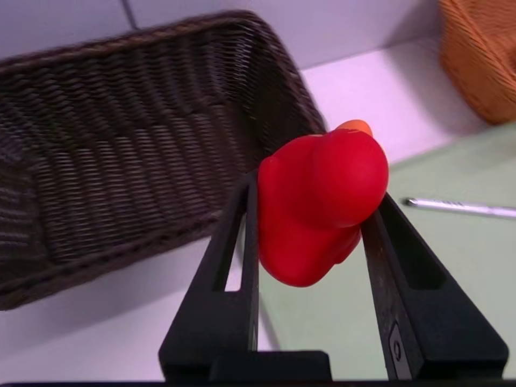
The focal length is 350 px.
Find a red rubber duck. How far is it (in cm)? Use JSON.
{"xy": [320, 201], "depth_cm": 9.2}
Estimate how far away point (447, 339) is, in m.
0.064
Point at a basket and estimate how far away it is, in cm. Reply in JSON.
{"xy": [97, 156], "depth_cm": 36.1}
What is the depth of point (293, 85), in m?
0.302
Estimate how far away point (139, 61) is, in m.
0.316
